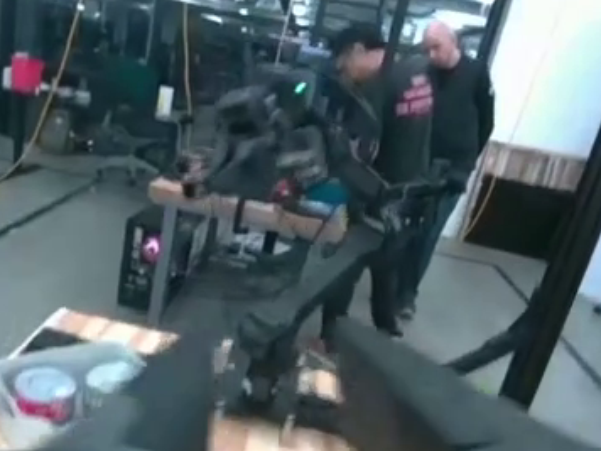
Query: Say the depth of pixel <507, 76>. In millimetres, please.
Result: It's 4969 millimetres away.
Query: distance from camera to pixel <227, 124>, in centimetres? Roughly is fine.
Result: Roughly 64 centimetres.
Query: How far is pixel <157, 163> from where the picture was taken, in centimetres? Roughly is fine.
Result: It's roughly 488 centimetres from the lens.
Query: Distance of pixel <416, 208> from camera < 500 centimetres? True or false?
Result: True
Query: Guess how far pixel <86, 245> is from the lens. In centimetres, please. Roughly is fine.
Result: 354 centimetres or so.
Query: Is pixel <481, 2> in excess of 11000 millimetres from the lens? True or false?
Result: False
